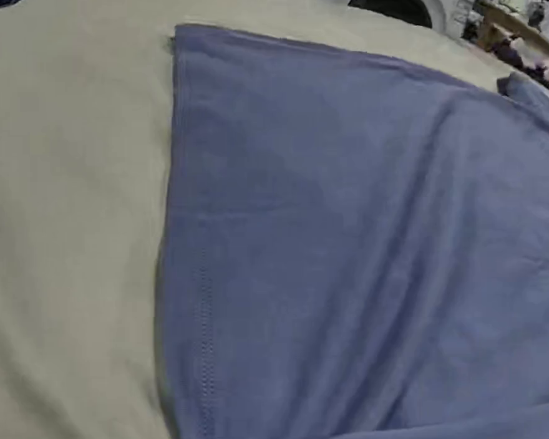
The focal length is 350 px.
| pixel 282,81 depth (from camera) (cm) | 30.3 |
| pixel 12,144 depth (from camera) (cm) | 18.9 |
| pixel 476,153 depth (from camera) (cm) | 31.8 |
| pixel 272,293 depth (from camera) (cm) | 18.2 |
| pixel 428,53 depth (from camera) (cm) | 56.7 |
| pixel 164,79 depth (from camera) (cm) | 27.3 |
